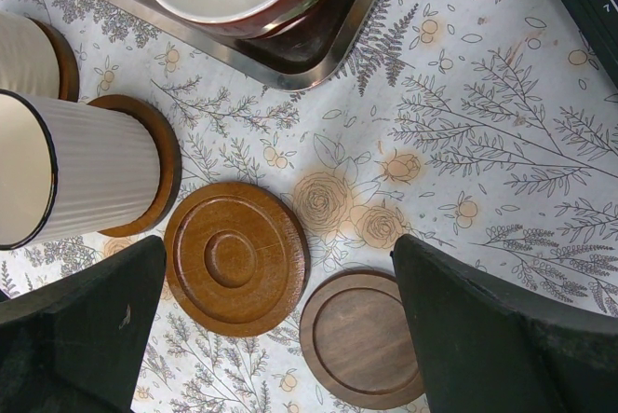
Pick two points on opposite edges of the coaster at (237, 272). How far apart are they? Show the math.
Real size: about 10.6 cm
Edge pixels: (237, 183), (237, 336)
Size in the image = 336 - 183 = 153 px
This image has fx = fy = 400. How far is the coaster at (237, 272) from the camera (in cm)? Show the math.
Distance from the camera = focal length * real size / size in the image = 400 * 10.6 / 153 = 27.7 cm
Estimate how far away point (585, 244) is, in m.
0.216
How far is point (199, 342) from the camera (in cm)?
30.5
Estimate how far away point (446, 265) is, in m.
0.108
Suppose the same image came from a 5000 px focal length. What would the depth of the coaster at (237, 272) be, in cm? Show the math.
Distance from the camera = focal length * real size / size in the image = 5000 * 10.6 / 153 = 346.4 cm
